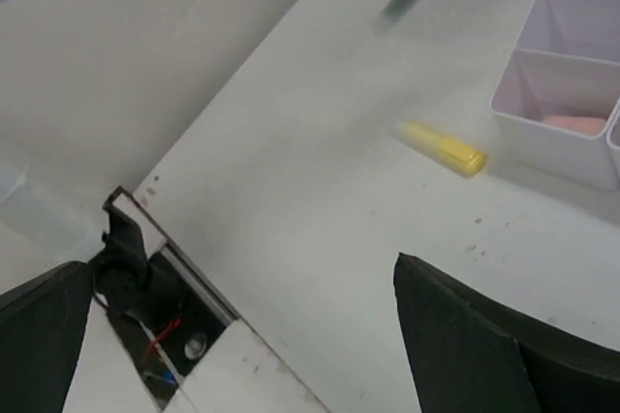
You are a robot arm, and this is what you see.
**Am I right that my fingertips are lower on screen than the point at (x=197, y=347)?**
no

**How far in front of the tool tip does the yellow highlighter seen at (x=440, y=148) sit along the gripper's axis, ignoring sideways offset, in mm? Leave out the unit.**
283

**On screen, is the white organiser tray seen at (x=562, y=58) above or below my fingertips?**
above

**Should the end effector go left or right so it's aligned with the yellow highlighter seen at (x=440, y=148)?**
right

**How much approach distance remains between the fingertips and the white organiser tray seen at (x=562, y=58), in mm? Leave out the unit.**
244

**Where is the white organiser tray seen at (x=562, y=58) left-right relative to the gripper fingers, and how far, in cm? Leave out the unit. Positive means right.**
22.7

